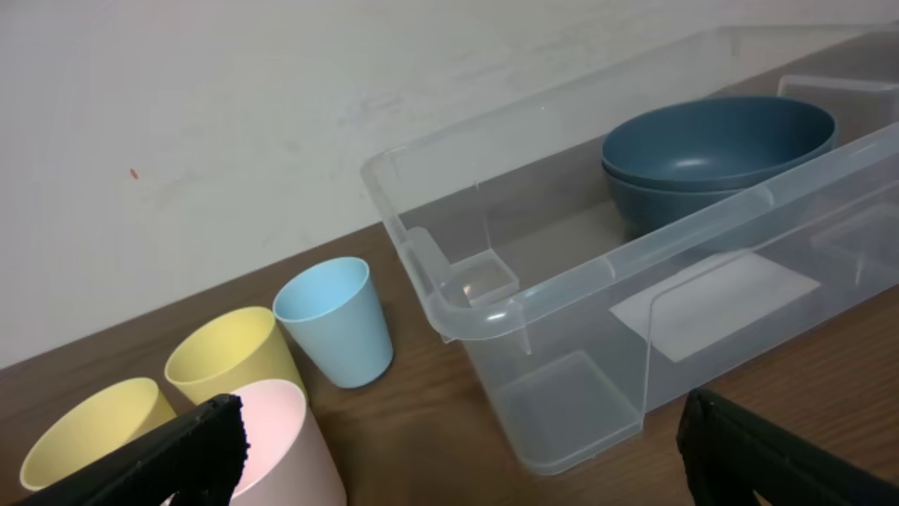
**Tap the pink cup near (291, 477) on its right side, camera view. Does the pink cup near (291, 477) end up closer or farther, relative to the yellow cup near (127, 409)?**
closer

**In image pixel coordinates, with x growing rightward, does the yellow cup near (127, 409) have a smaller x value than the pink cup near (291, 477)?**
yes

